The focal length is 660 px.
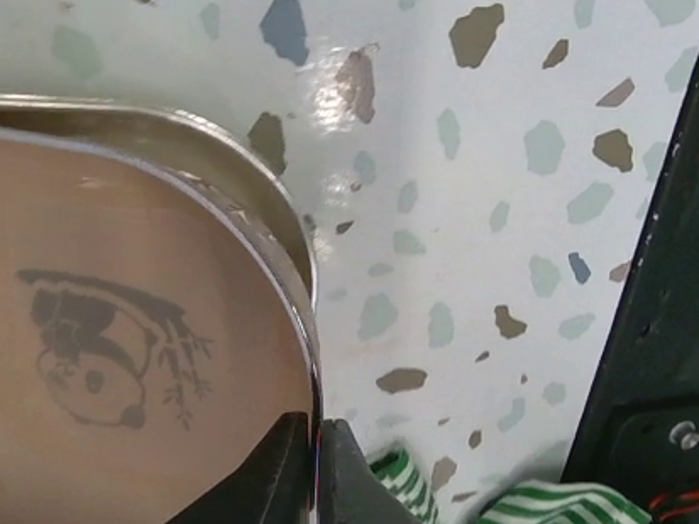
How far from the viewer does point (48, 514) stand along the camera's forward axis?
0.195 meters

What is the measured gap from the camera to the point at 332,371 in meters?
0.248

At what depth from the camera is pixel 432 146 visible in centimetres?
21.5

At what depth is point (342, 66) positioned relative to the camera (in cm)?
19.7

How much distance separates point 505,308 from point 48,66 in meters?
0.174

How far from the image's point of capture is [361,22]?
19.3 cm

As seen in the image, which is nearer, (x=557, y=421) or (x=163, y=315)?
(x=163, y=315)

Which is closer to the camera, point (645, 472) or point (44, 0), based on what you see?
point (44, 0)

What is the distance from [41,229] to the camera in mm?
177

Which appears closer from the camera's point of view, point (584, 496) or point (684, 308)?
point (684, 308)

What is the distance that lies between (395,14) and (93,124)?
0.089 meters

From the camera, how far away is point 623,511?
0.312 meters

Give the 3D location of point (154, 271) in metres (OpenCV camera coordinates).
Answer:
(-0.052, 0.003, 0.178)

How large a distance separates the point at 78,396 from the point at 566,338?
0.612 feet

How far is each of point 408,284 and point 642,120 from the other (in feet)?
0.321

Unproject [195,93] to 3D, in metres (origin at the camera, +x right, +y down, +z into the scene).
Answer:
(-0.043, -0.047, 0.190)

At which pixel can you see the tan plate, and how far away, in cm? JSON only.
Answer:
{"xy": [51, 347], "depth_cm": 19.3}

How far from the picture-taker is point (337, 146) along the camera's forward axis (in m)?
0.208
